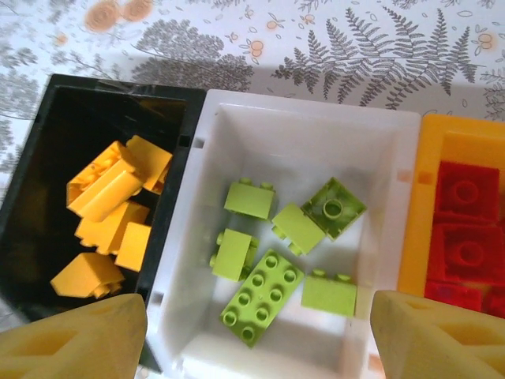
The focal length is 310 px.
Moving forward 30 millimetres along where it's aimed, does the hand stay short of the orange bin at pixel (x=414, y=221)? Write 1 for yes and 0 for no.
1

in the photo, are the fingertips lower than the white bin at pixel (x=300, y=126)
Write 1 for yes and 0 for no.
1

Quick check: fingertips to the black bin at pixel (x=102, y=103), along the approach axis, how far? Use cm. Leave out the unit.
15.6

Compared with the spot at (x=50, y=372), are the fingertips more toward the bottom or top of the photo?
top

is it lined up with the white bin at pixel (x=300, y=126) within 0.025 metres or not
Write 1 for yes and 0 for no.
0

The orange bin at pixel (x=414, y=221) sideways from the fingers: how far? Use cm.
right 7.6

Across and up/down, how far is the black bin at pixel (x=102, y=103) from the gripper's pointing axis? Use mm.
left 109, up 35

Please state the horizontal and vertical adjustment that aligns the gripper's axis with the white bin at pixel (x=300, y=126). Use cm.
right 2.7, up 2.8

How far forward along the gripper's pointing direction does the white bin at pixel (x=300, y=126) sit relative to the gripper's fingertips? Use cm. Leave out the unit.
11.3

